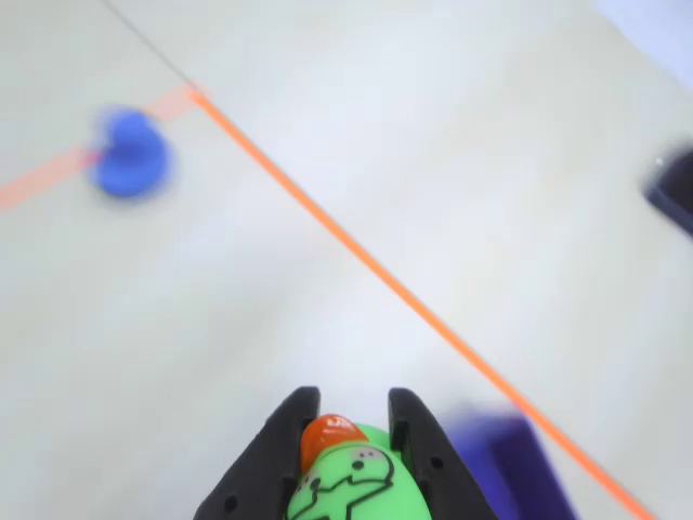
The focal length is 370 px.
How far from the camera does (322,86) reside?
0.350m

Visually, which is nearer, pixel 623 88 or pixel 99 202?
pixel 99 202

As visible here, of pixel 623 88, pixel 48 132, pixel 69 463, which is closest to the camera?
pixel 69 463

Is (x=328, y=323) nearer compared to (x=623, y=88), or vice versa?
(x=328, y=323)

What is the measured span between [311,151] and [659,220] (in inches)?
13.05

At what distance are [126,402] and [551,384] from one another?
0.289 m

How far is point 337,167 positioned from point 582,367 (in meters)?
0.246

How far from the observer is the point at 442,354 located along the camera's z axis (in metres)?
0.275

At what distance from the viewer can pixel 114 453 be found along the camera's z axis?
21.6cm

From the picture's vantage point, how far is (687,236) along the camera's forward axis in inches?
13.63

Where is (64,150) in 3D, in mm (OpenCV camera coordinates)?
(-192, -102, 287)

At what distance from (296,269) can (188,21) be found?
264 mm

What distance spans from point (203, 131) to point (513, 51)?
0.331 metres

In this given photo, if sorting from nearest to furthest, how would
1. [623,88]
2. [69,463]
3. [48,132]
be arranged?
[69,463] < [48,132] < [623,88]

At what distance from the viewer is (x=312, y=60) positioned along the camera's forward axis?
0.359 m

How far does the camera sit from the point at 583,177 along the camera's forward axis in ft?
1.156

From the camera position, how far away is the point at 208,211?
0.985ft

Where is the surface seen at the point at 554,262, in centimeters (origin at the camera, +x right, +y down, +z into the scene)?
(20.1, -1.8, 31.7)

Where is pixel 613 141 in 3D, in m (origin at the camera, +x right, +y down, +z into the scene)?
(0.294, -0.141, 0.370)

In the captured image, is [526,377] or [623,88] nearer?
[526,377]

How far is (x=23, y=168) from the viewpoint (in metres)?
0.275

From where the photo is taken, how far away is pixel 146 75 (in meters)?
0.330

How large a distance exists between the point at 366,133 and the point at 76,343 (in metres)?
0.283
